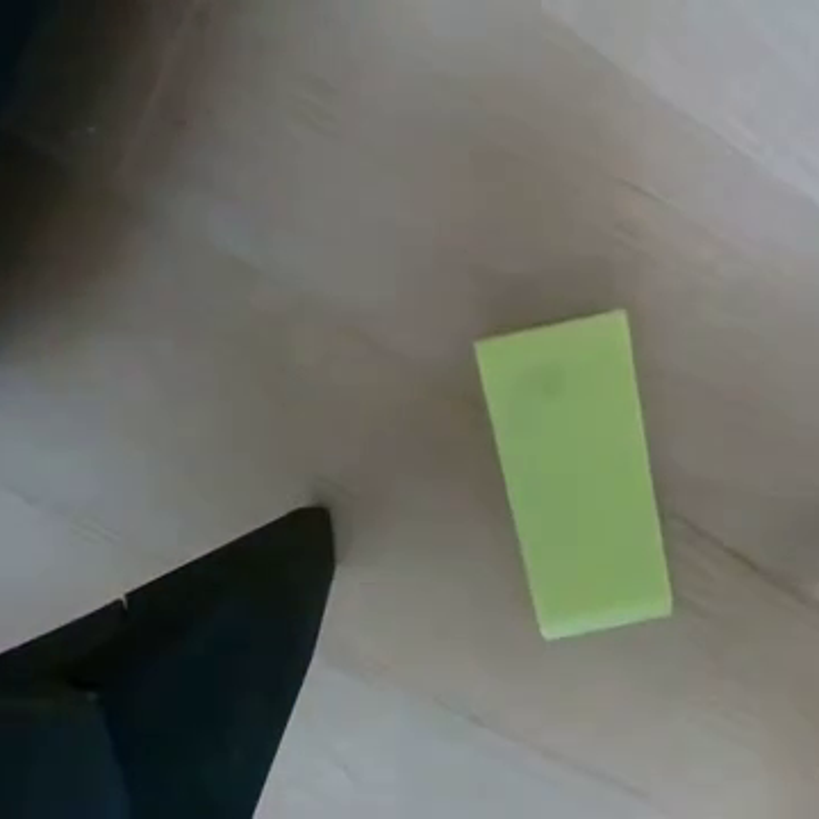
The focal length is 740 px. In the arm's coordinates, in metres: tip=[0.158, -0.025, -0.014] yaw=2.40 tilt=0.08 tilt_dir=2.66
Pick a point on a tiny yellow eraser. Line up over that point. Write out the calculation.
Tiny yellow eraser: at (569, 474)
Spot straight below the gripper: (577, 541)
Offset right in the image ≈ -0.002 m
Offset up in the image ≈ 0.011 m
Image right, in the arm's axes = (cos(yaw), sin(yaw)) = (cos(2.40), sin(2.40)) = (-0.737, 0.675)
Image up, in the arm's axes = (-sin(yaw), cos(yaw)) = (-0.675, -0.737)
Move = offset right × image right + offset up × image up = -0.002 × (-0.737, 0.675) + 0.011 × (-0.675, -0.737) = (-0.006, -0.009) m
New position = tip + move = (0.158, -0.025) + (-0.006, -0.009) = (0.152, -0.034) m
Distance to move = √((-0.006)² + (-0.009)²) = 0.011 m
Lined up already (within 0.02 m)? 0.011 < 0.02, so yes
